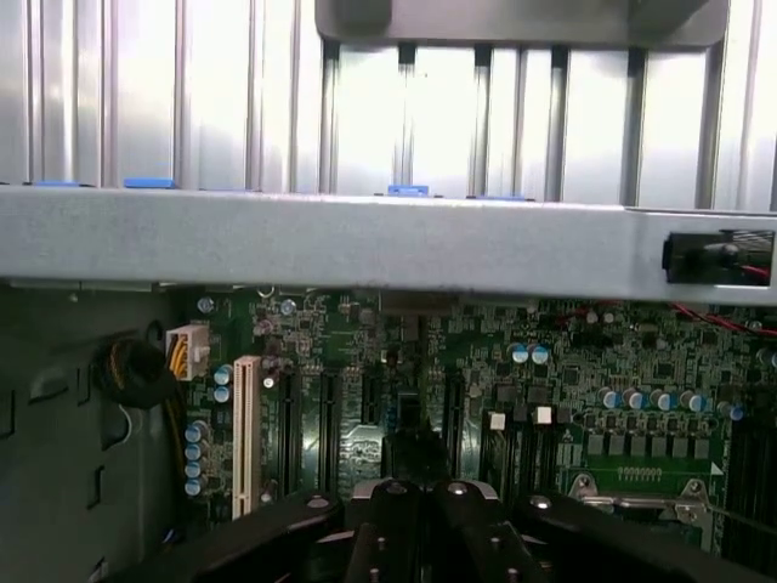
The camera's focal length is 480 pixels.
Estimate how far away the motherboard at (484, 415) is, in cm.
23.9
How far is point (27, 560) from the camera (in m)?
0.151
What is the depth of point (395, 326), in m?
0.236
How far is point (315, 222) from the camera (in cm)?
8.5
